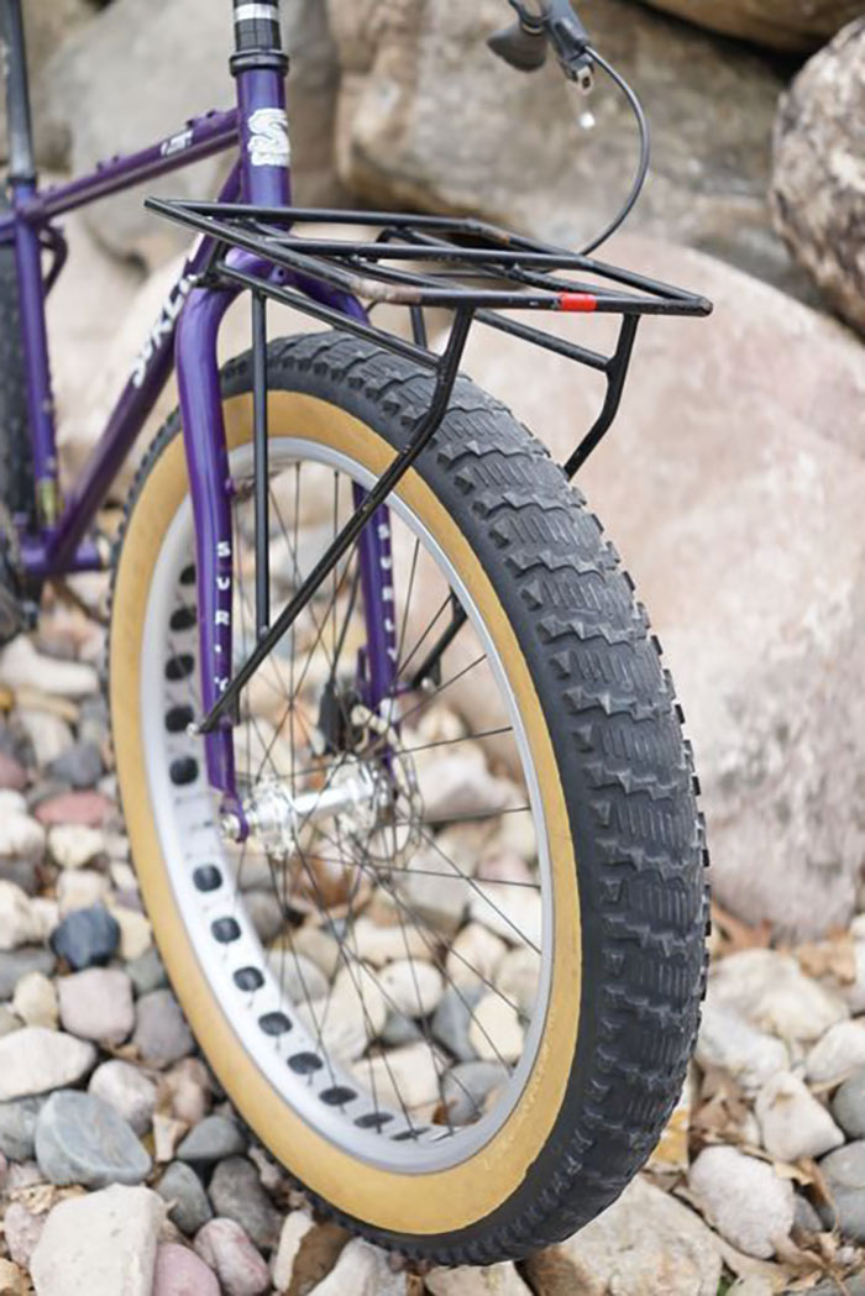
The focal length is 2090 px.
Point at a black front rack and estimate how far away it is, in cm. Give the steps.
Location: (413, 284)
Edges: (257, 381), (688, 292)
Apparent size = sqrt((688 - 257)**2 + (381 - 292)**2) = 440 px
Physical size ~ 32.4 cm
Depth = focal length * physical size / apparent size = 2090 * 32.4 / 440 = 153.9 cm
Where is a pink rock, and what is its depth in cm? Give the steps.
Location: (75, 809)
Edges: (35, 812), (114, 808)
Apparent size = sqrt((114 - 35)**2 + (812 - 808)**2) = 79 px
Physical size ~ 8.6 cm
Depth = focal length * physical size / apparent size = 2090 * 8.6 / 79 = 227.5 cm
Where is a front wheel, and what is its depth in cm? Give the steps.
Location: (421, 819)
Edges: (318, 340), (506, 1253)
Apparent size = sqrt((506 - 318)**2 + (1253 - 340)**2) = 932 px
Physical size ~ 80.7 cm
Depth = focal length * physical size / apparent size = 2090 * 80.7 / 932 = 181.0 cm
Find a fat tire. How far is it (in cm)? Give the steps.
Location: (596, 777)
Edges: (466, 382), (634, 1173)
Apparent size = sqrt((634 - 466)**2 + (1173 - 382)**2) = 809 px
Physical size ~ 57.4 cm
Depth = focal length * physical size / apparent size = 2090 * 57.4 / 809 = 148.3 cm
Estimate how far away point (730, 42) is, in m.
2.798
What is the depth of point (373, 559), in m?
1.774
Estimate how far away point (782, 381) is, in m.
2.351
